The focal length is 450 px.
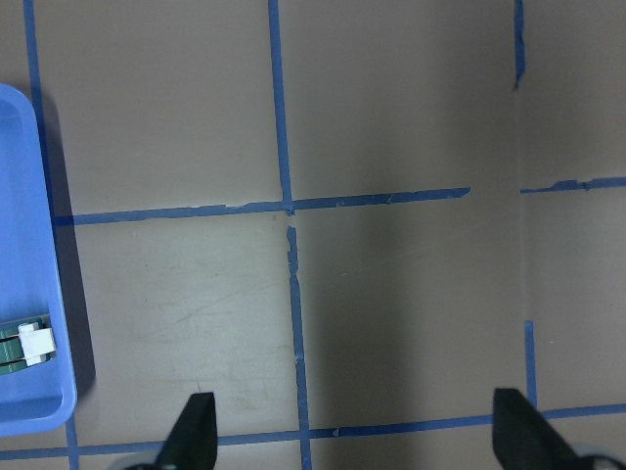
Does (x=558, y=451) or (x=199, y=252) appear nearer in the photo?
(x=558, y=451)

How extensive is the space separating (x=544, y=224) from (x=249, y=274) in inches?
12.06

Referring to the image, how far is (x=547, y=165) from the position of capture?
0.462m

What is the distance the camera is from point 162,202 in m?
0.457

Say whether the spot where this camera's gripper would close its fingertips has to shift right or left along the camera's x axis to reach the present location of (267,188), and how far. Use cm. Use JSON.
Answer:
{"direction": "left", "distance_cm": 6.1}

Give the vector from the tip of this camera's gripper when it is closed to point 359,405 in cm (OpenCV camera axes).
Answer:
(3.3, 11.9, 31.4)

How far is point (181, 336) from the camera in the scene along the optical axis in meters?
0.466

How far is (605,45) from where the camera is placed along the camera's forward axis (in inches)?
17.96

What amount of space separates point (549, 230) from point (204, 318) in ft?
1.198

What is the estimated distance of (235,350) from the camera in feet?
1.535

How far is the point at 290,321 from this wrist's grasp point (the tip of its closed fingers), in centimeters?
31.1

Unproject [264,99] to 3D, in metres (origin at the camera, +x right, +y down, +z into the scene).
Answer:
(-0.051, -0.137, 0.452)

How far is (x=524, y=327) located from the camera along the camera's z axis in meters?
0.472

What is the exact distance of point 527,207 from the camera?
0.465 meters

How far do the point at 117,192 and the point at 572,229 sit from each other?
46.5 cm

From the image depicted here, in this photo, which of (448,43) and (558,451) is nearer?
(558,451)

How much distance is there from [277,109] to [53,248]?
253 millimetres

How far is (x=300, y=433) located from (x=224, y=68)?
0.381 meters

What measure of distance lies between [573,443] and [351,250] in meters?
0.315

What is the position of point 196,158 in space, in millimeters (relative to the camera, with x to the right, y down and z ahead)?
(-120, -79, 455)

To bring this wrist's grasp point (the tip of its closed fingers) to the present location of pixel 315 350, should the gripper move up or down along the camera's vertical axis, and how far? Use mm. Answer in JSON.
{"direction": "down", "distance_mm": 60}

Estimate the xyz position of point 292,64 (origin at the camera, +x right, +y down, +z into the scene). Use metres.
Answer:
(-0.023, -0.171, 0.451)

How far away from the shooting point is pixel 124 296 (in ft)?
1.516

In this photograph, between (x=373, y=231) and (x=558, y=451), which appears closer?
(x=558, y=451)

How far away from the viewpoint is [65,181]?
0.454 meters
